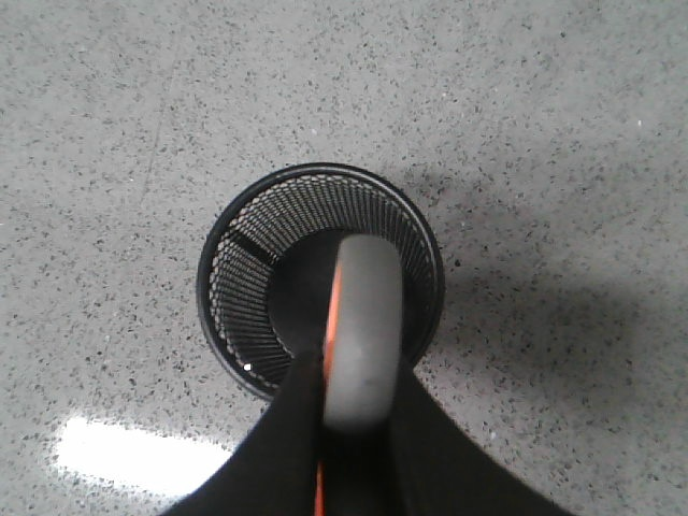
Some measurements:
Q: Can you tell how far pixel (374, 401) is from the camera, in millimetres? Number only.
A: 79
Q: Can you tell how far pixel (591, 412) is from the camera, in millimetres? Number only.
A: 261
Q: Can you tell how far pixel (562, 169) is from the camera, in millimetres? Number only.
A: 286
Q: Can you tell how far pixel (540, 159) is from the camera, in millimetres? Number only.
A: 288
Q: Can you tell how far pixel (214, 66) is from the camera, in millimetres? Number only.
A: 314
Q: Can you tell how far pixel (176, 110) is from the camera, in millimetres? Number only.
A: 310
